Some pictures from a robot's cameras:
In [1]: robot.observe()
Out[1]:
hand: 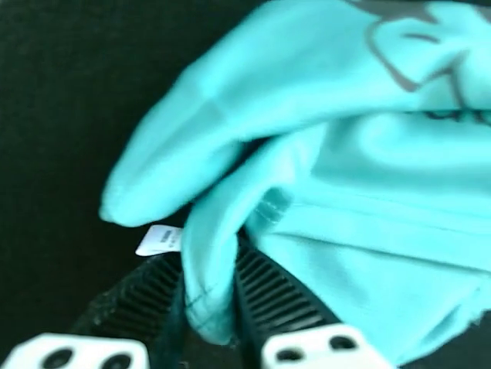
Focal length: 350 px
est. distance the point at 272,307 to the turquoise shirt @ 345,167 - 44 mm.
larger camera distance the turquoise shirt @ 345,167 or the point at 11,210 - The point at 11,210.
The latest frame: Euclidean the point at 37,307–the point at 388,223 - 134 mm.
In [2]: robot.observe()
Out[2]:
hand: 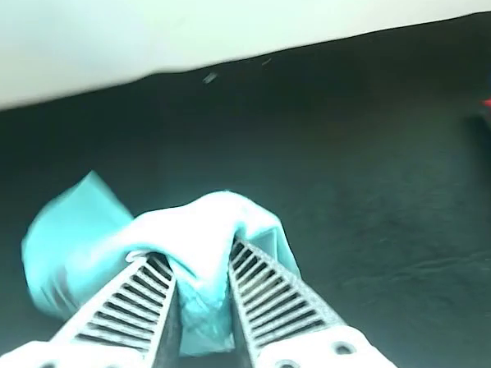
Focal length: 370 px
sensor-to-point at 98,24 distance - 482 mm.
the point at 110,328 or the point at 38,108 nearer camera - The point at 110,328.
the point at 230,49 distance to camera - 533 mm.
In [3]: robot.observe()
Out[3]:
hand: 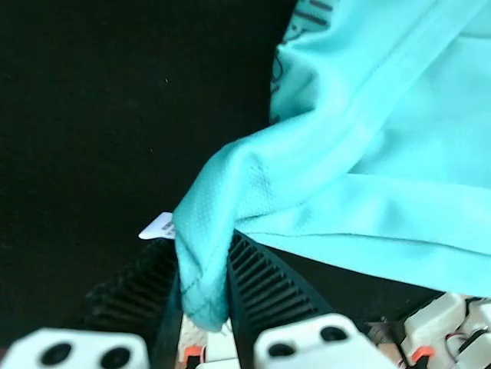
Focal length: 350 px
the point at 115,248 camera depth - 240 mm.
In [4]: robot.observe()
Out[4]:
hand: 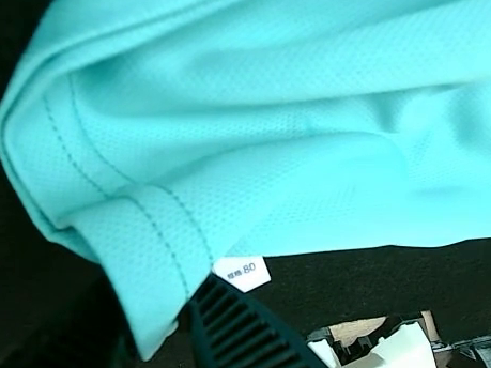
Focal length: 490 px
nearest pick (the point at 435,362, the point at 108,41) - The point at 108,41.
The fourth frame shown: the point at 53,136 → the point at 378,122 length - 86 mm.
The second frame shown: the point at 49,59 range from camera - 516 mm.
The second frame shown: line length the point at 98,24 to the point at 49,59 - 94 mm.
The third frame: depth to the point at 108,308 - 85 mm.
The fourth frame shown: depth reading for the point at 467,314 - 254 mm.
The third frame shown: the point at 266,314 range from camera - 88 mm.
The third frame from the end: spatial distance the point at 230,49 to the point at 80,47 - 205 mm.
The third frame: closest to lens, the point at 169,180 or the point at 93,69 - The point at 93,69.
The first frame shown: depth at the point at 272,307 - 90 mm.
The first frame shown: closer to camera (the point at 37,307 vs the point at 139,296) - The point at 139,296.
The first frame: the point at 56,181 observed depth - 134 mm.
